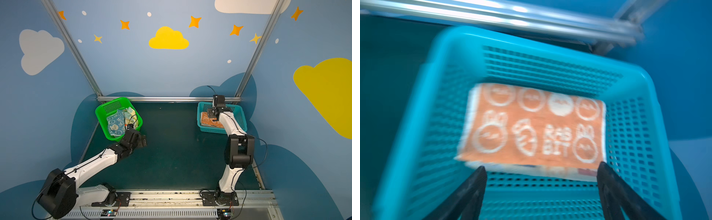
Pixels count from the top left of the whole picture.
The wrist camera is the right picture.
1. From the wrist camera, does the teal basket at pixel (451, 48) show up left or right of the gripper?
left
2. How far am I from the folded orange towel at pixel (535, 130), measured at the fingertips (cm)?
about 13.3 cm
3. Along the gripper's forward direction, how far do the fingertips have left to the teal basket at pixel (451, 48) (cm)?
about 11.6 cm
